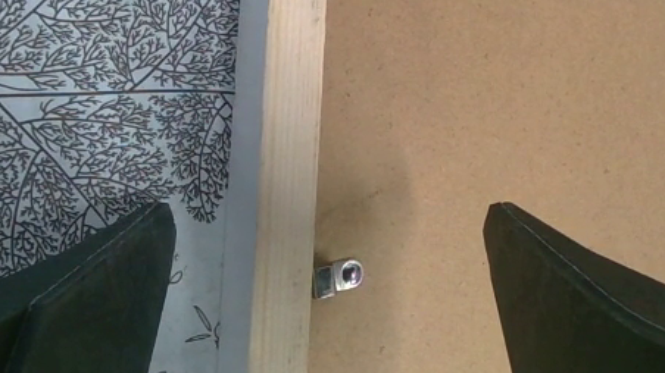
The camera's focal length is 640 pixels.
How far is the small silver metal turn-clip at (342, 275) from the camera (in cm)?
18.5
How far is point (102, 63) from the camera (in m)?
0.149
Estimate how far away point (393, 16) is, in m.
0.187
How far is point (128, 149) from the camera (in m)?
0.151
